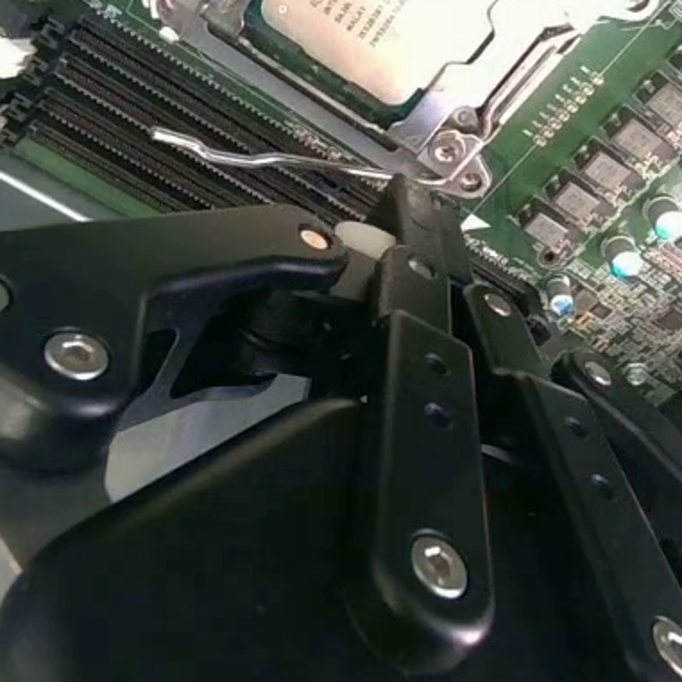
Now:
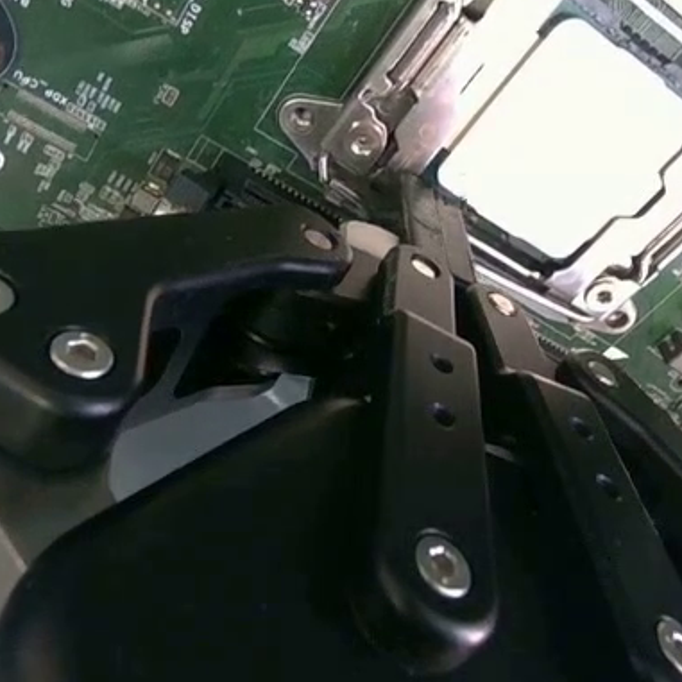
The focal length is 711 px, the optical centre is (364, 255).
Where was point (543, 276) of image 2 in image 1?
[382, 128]
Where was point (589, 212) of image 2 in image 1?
[419, 56]
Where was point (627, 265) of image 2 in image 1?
[470, 120]
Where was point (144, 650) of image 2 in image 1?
on the gripper
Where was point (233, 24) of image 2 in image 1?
out of view
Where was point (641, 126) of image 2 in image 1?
out of view
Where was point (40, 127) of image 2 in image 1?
out of view
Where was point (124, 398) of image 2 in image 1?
on the gripper
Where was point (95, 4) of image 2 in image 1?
out of view
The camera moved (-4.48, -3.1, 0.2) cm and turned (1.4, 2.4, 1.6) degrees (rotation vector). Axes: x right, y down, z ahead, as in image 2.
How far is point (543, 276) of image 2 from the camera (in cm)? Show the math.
Match in image 1: (382, 128)
Lens distortion: small
Corrected for the turn = (382, 128) rotated by (-1.4, -2.4, -1.6) degrees = (349, 146)
Parallax in x = 349 - 543 = -194 px
Pixels from centre = 349 - 364 = -15 px
Depth = (focal length * move right - pixels from centre * move ahead) / parallax = (711 * (-4.48) - (-15) * 0.2) / (-194) = (-3185.28 - (-3)) / (-194) = -3182.28 / (-194) = 16.4 cm
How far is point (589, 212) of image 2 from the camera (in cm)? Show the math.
Match in image 1: (419, 56)
Lens distortion: small
Corrected for the turn = (419, 56) rotated by (-1.4, -2.4, -1.6) degrees = (384, 74)
Parallax in x = 384 - 589 = -205 px
Pixels from centre = 384 - 364 = 20 px
Depth = (focal length * move right - pixels from centre * move ahead) / parallax = (711 * (-4.48) - 20 * 0.2) / (-205) = (-3185.28 - 4) / (-205) = -3189.28 / (-205) = 15.6 cm
